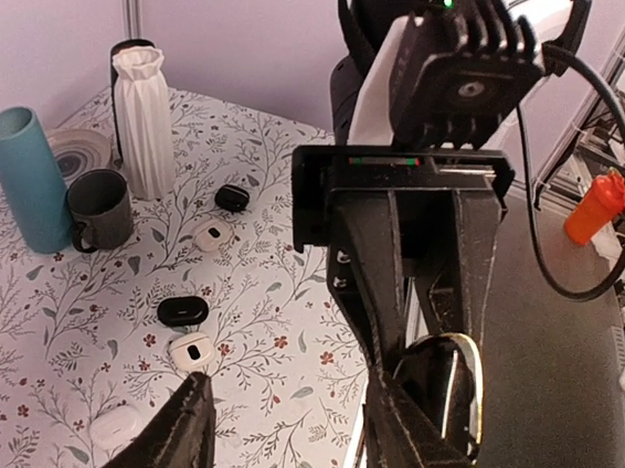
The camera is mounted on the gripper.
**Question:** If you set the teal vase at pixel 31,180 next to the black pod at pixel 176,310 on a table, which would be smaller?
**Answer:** The black pod.

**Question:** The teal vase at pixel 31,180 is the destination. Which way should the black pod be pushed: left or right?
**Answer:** Left.

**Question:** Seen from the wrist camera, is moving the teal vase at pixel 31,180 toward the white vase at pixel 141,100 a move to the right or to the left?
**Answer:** Right.

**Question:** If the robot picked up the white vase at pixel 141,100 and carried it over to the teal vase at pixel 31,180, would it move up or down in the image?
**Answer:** Down.

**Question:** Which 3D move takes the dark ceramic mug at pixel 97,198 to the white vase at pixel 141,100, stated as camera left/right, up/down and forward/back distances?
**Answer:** Right by 3.6 inches, up by 5.0 inches, back by 2.1 inches.

